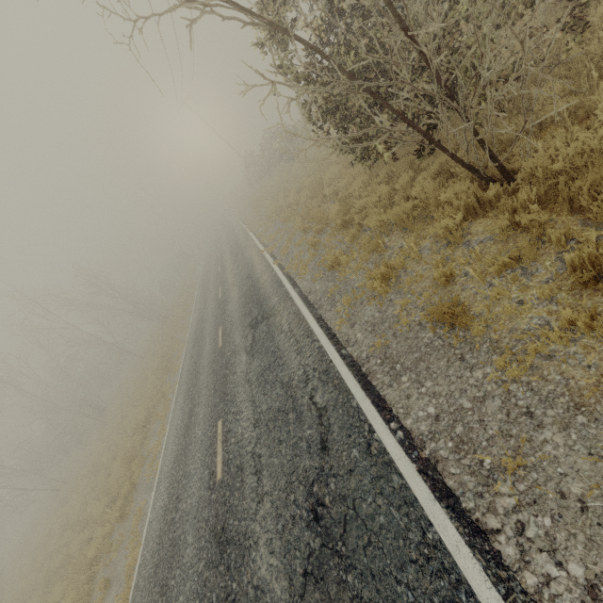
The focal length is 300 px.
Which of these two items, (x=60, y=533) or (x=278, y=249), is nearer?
(x=278, y=249)

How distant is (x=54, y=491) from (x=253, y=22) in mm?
32208

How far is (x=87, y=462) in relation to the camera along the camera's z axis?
2155 cm

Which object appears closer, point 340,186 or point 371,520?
point 371,520

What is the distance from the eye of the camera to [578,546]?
235cm

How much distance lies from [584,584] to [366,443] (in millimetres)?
2293

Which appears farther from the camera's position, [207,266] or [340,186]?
[207,266]

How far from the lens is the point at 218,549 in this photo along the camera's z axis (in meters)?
5.17

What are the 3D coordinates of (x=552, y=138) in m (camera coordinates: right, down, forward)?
(4.01, -2.61, 4.82)

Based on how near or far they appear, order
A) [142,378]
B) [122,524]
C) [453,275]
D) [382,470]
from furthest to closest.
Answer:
[142,378]
[122,524]
[453,275]
[382,470]

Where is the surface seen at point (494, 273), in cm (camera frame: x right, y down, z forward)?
(267, -39, 418)

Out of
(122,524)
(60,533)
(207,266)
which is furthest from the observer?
(207,266)

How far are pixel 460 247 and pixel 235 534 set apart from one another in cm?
615

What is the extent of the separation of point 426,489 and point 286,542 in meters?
2.22

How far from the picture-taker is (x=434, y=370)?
165 inches

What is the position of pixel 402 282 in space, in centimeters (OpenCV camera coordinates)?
(194, -37, 578)

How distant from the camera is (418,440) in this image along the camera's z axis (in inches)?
148

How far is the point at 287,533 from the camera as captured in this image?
425cm

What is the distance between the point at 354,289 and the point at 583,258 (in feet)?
13.3

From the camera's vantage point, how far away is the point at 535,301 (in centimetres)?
359

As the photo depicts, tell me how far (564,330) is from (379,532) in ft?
9.85

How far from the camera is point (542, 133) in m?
5.38
